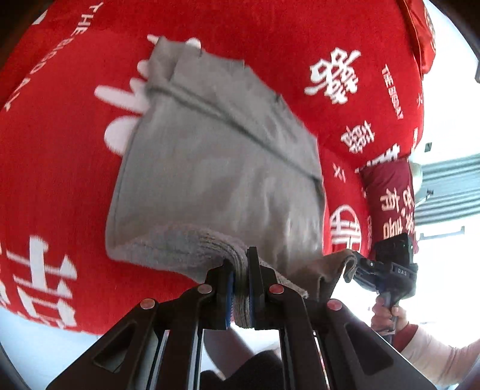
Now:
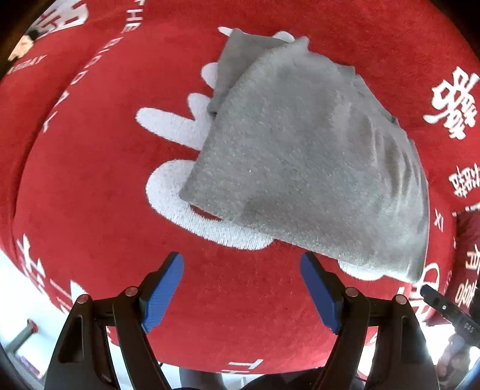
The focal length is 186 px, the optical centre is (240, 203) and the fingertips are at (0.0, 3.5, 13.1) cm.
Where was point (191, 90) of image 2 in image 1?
[131, 77]
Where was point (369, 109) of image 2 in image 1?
[252, 91]
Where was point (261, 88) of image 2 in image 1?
[178, 81]
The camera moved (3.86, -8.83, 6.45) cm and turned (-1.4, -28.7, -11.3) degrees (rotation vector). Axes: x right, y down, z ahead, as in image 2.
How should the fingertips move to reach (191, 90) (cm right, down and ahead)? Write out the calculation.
Match in image 1: (131, 77)
Lens distortion: too large to triangulate
Estimated depth: about 16.4 cm
Right of the camera: about -5.1 cm
Down from the camera: about -11.8 cm
From the fingertips = (right, down, depth) - fingertips = (-5.1, -11.8, 16.4) - (0.0, 3.5, 13.1) = (-5.1, -15.3, 3.3) cm
Between the fingers? no
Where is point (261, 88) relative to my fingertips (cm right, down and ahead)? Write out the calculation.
Match in image 1: (178, 81)
Lens distortion: too large to triangulate
Estimated depth: about 15.3 cm
Right of the camera: about 2.0 cm
Down from the camera: about -10.9 cm
From the fingertips = (right, down, depth) - fingertips = (2.0, -10.9, 15.3) - (0.0, 3.5, 13.1) = (2.0, -14.4, 2.2) cm
Between the fingers? no
